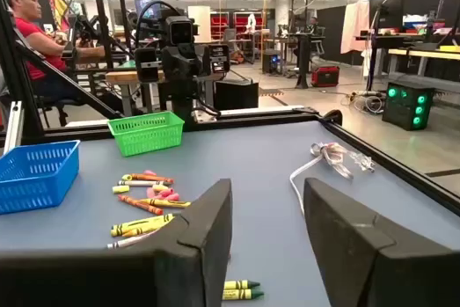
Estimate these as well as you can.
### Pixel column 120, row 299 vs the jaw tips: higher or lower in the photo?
lower

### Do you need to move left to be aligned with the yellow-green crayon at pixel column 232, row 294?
yes

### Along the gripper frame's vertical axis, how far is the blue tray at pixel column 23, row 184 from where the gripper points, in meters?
0.13 down

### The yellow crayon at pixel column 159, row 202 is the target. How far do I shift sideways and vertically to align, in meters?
0.13 left, 0.17 down

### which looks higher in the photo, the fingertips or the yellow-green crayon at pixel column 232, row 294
the fingertips

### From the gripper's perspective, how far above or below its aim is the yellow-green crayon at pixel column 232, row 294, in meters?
0.18 down

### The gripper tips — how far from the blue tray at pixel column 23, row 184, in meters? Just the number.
0.43

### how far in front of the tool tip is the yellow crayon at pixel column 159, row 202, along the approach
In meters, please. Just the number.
0.27

